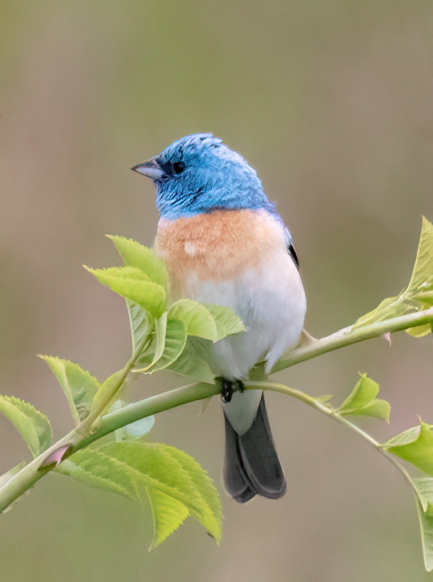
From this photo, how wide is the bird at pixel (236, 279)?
Approximately 0.049 m
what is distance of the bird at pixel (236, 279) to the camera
Approximately 0.424 m
